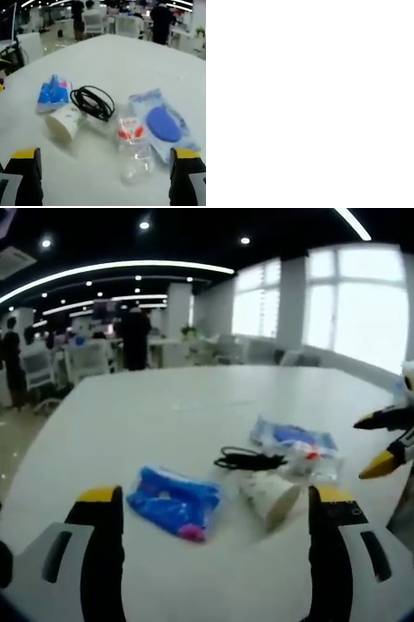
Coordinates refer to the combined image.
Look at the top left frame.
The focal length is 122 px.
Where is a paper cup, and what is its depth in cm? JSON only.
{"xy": [63, 123], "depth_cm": 20.1}
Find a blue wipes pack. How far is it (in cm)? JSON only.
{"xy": [162, 126], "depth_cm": 25.3}
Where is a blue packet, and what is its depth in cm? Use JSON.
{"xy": [51, 93], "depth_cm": 32.5}
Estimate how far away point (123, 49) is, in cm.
70.6
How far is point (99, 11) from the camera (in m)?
2.365
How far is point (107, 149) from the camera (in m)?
0.227
